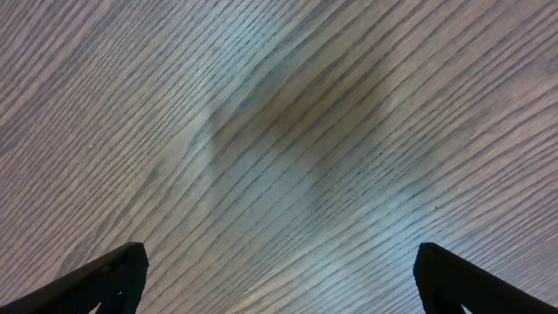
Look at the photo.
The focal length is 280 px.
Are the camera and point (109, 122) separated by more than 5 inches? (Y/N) Y.
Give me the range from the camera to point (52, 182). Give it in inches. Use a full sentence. Measured from the camera, point (52, 182) is 8.2 inches away.
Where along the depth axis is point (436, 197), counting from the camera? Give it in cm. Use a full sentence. The depth of point (436, 197) is 20.0 centimeters.
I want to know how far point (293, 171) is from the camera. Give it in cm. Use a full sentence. Along the camera's viewing axis, point (293, 171) is 19.9 centimeters out.
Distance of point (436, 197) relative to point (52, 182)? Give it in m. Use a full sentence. The straight-line distance between point (52, 182) and point (436, 197) is 0.281 meters.
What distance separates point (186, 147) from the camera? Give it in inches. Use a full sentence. Point (186, 147) is at a depth of 7.8 inches.
